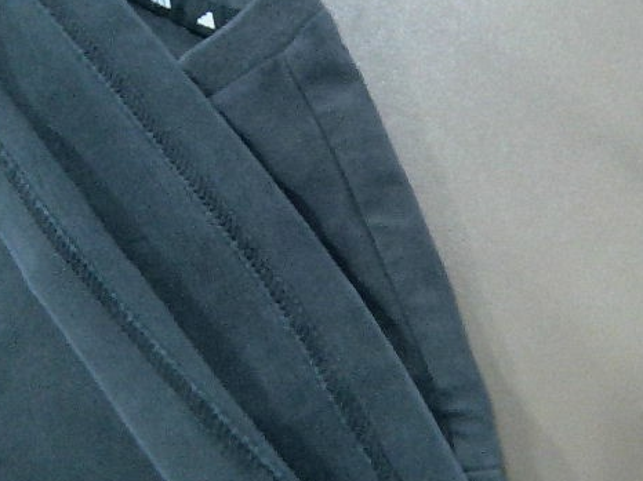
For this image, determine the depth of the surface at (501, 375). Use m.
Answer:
About 0.166 m.
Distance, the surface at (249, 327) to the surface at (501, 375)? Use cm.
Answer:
About 6.9 cm.
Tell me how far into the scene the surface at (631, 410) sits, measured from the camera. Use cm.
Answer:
About 15.7 cm.
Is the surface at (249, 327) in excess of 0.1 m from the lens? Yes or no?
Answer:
Yes.
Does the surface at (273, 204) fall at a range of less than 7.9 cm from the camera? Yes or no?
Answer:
No.
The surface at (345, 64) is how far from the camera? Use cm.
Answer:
About 17.9 cm.
